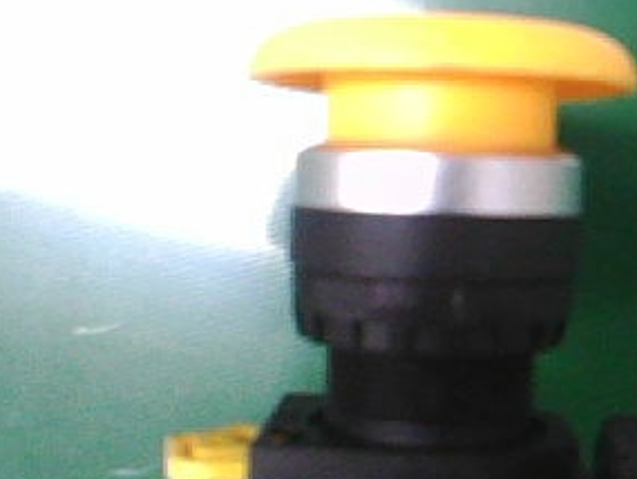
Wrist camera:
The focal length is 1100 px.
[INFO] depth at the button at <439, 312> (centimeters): 9.6
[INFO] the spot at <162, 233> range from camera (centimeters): 17.8
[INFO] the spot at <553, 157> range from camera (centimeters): 10.1
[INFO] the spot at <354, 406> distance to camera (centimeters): 10.2
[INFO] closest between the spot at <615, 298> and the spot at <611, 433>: spot at <611, 433>
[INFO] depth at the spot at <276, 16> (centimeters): 17.5
